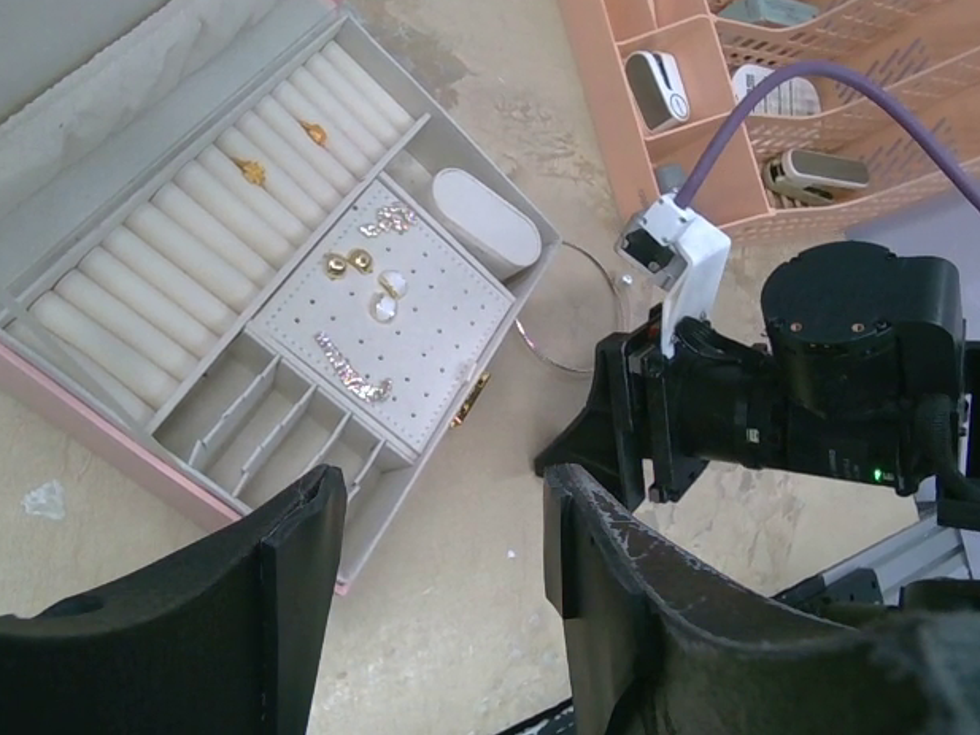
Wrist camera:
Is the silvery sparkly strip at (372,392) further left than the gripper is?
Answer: yes
